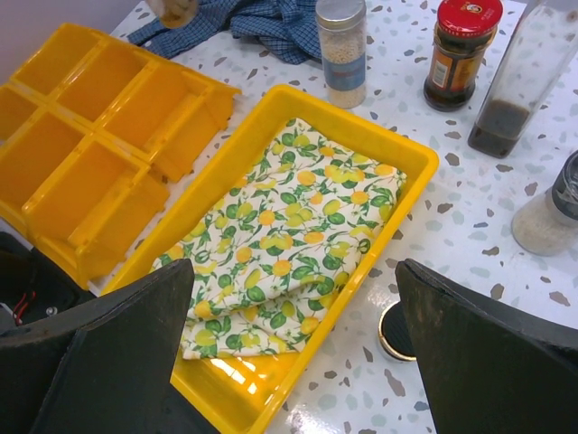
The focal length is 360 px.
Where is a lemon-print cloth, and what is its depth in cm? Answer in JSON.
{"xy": [277, 248], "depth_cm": 40.8}
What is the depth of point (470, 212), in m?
0.43
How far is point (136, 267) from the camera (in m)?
0.43
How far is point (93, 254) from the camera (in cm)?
44.6
